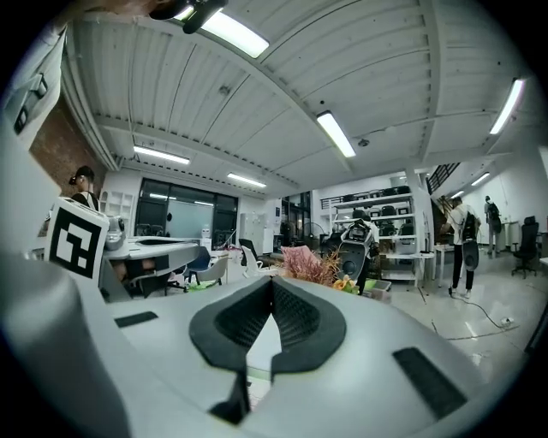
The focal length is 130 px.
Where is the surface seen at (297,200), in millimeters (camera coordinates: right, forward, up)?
(1043, 5471, 638)

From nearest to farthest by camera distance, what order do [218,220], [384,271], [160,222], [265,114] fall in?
[265,114] → [384,271] → [160,222] → [218,220]

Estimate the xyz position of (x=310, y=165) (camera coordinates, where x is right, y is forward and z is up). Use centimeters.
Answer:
(94.0, 308.7, 126.7)

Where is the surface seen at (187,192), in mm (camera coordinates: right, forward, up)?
(-2918, 3921, 800)

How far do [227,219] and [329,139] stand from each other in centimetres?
415.0

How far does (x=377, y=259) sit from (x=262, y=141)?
3.303 metres

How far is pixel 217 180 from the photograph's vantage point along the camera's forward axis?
4101 mm

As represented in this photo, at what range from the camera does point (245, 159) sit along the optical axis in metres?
2.920

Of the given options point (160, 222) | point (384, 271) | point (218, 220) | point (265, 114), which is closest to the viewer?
point (265, 114)

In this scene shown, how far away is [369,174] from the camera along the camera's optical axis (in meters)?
2.812

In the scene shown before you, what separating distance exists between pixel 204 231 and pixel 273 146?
10.339 feet

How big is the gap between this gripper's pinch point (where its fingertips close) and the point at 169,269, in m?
0.125

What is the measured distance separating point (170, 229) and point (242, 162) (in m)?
3.089

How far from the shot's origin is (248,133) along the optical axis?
2087 millimetres

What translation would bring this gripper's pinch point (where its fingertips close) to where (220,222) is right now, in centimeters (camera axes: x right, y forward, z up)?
(-192.8, 442.8, -22.1)

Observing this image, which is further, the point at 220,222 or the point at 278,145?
the point at 220,222

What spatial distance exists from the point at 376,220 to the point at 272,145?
272.6cm

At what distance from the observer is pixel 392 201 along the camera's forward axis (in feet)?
7.447

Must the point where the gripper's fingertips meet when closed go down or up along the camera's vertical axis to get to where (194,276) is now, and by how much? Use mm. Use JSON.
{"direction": "down", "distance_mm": 660}

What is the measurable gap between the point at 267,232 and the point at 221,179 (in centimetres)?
266.5

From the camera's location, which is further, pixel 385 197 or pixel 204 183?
pixel 204 183

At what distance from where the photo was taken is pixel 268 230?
205.83 inches

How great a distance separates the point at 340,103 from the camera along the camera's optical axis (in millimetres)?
1330

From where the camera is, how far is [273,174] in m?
3.612

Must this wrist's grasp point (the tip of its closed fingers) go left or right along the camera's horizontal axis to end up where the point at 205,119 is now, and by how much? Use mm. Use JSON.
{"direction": "left", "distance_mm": 1091}

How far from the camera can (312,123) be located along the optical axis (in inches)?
62.04
